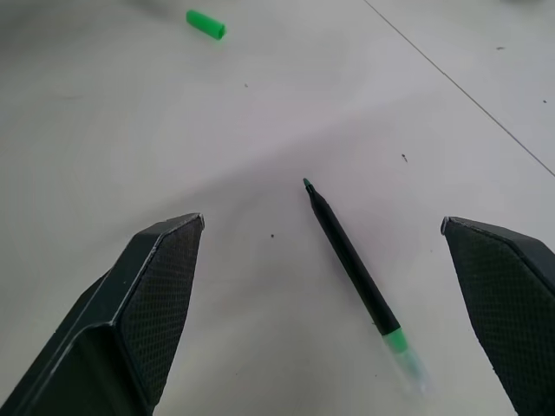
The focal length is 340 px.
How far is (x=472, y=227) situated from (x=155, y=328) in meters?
0.080

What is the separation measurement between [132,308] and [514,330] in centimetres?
7.6

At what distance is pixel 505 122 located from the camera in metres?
0.297

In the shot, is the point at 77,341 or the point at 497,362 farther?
the point at 497,362

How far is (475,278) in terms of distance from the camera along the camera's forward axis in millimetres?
86

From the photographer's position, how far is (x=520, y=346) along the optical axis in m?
0.068

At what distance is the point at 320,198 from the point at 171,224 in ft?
0.469

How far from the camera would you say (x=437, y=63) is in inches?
12.70

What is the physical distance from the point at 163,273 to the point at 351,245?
5.81 inches

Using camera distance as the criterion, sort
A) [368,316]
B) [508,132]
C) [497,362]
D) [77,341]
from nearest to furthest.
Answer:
[77,341]
[497,362]
[368,316]
[508,132]

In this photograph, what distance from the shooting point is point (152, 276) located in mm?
68

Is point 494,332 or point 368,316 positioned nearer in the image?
point 494,332

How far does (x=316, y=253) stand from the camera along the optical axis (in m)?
0.215

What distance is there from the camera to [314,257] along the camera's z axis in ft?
0.697

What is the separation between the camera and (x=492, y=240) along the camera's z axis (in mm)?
78

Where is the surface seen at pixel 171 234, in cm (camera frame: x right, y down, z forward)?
(-2.4, 0.6, 7.9)

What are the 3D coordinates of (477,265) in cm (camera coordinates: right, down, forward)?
(5.1, 1.5, 8.5)

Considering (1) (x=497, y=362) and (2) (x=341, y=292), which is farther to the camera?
(2) (x=341, y=292)

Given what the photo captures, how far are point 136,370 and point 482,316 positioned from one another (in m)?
0.078

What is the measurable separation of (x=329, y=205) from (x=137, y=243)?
15.7cm

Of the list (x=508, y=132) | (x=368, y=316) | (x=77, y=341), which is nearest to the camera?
(x=77, y=341)

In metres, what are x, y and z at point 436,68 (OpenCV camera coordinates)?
(0.157, -0.133, 0.325)

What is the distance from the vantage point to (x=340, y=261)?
20.1 cm
